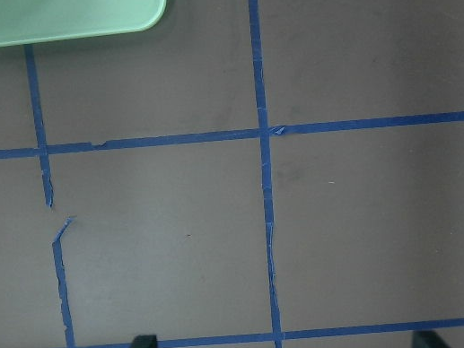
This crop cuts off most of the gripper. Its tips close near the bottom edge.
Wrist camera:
Work out how far left or right the mint-green rectangular tray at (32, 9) is from the claw.
[1] left 0.243 m
[2] right 0.243 m
Answer: 1
Forward distance along the tool axis, fingertips to the mint-green rectangular tray?
[1] 0.152 m
[2] 0.079 m
[3] 0.296 m
Answer: 3
